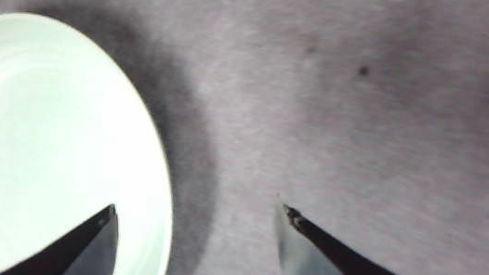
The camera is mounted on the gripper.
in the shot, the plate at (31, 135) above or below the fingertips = above
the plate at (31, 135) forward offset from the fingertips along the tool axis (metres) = 0.127
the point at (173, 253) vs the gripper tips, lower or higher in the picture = lower
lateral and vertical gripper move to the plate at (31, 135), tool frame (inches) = left: 4.1; down: 0.9
